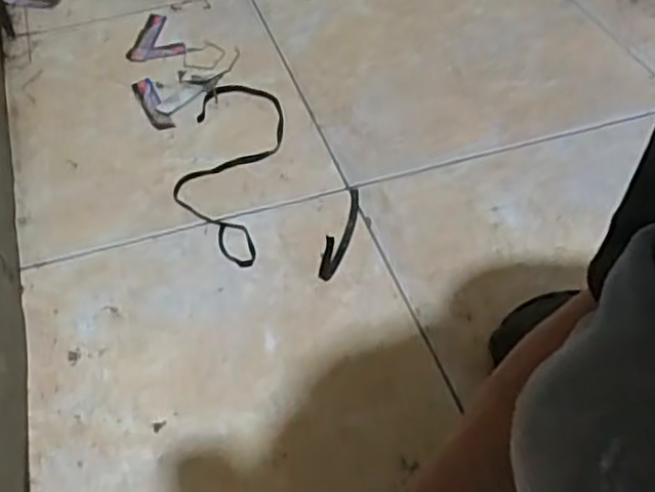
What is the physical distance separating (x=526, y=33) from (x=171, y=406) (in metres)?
0.640

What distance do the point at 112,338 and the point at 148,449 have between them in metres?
0.106

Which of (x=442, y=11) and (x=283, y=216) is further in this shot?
(x=442, y=11)

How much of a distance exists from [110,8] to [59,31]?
0.249 feet

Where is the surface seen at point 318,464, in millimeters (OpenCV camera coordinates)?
(-10, 169, 582)

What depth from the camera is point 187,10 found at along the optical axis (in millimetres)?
938

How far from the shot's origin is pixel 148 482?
55.9 centimetres

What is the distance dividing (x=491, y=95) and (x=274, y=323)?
15.50 inches

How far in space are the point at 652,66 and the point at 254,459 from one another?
0.647 m

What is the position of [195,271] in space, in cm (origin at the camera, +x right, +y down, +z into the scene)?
(-12.8, 2.4, 68.1)

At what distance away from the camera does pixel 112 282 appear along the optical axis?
0.665 meters

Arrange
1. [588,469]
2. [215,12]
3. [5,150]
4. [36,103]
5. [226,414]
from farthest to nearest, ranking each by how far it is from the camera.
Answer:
[215,12], [36,103], [5,150], [226,414], [588,469]

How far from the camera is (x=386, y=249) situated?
0.708 metres

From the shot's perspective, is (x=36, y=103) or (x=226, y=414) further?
(x=36, y=103)

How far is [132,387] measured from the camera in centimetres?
60.1

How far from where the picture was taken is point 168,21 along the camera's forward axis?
2.995 ft

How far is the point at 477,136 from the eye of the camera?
805mm

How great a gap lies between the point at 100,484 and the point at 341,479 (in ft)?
0.610

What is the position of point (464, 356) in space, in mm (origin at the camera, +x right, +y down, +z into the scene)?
(112, 90, 627)

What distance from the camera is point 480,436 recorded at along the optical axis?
0.418 metres

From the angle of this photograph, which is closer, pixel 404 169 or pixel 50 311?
pixel 50 311

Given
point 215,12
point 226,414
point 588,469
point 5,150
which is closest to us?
point 588,469

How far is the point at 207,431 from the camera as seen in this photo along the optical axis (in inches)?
23.12
